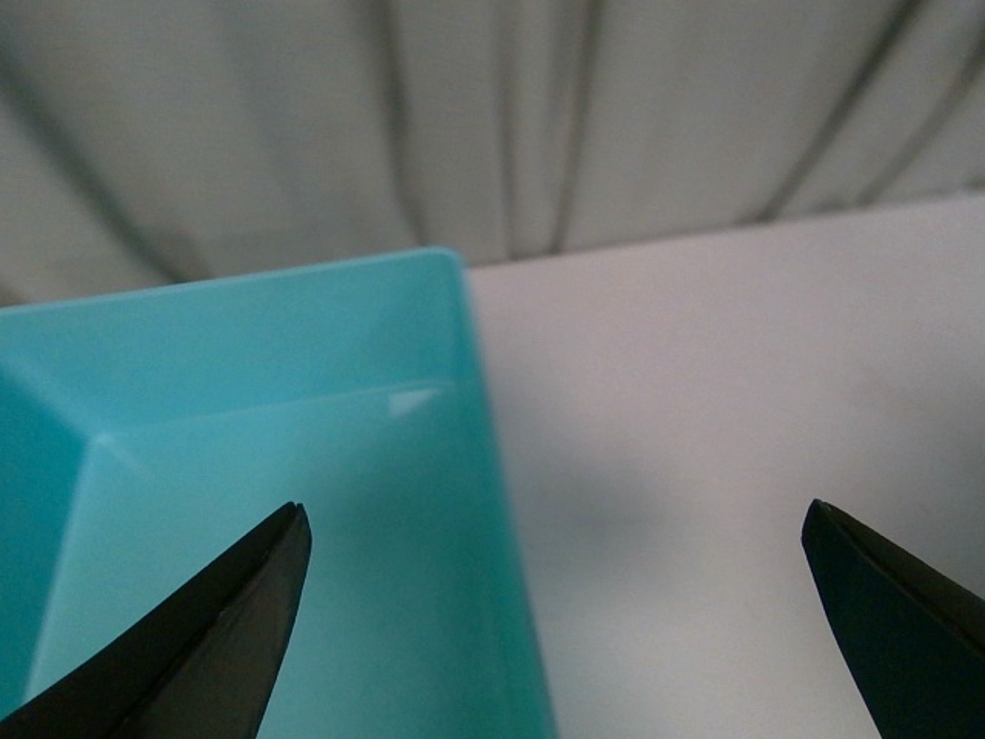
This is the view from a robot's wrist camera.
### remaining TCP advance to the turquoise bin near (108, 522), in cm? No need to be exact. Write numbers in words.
seventeen centimetres

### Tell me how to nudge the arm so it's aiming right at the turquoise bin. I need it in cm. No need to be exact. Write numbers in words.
twenty-two centimetres to the left, then seventeen centimetres down

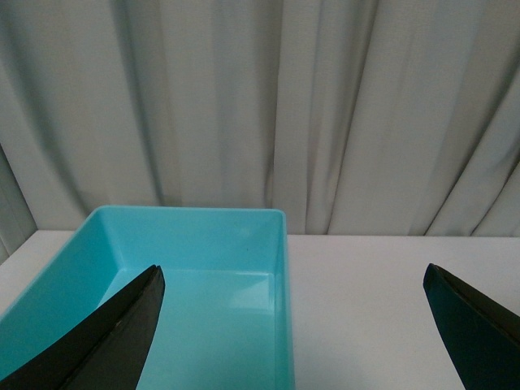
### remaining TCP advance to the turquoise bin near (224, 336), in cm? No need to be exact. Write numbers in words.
seventeen centimetres

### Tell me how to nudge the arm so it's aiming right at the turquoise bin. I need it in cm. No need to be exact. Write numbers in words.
five centimetres to the left, then twenty-five centimetres down

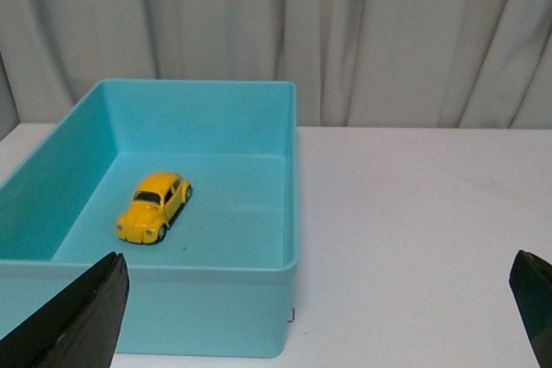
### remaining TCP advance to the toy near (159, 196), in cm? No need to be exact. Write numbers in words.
thirty-one centimetres

